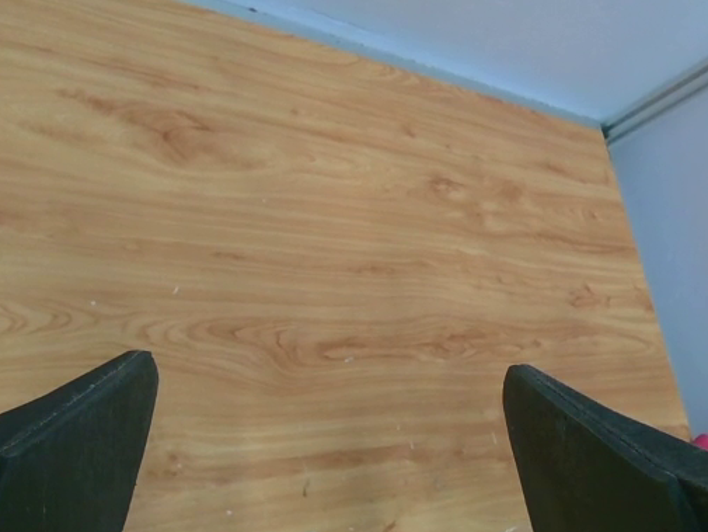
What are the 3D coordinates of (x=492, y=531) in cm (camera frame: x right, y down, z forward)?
(12.9, 24.9, 56.0)

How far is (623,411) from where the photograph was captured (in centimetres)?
73.3

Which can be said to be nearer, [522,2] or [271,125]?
[271,125]

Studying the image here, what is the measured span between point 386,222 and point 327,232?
0.077 meters

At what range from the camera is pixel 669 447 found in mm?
91

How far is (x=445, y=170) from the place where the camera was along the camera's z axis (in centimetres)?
70.8

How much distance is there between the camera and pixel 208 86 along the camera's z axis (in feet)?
1.848

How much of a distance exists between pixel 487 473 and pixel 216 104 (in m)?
0.434

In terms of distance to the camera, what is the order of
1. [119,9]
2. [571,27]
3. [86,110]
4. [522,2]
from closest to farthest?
[86,110]
[119,9]
[522,2]
[571,27]

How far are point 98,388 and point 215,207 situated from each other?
1.381ft

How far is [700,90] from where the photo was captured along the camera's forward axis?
89.2cm

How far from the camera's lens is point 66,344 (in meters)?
0.414

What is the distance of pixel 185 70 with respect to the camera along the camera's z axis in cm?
55.6

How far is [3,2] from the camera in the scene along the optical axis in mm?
480

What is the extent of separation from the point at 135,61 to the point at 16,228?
192 millimetres

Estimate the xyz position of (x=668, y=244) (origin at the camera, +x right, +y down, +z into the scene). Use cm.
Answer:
(46.4, -3.0, 91.4)

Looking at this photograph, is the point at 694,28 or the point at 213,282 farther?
the point at 694,28

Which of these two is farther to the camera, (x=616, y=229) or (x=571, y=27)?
(x=616, y=229)

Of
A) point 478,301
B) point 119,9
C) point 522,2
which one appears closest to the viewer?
point 119,9

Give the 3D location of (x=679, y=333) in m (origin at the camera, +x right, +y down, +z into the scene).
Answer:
(0.471, 0.099, 0.891)

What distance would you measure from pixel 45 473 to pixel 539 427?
0.300ft

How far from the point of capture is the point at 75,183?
0.460m

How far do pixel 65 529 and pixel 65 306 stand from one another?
0.363 m
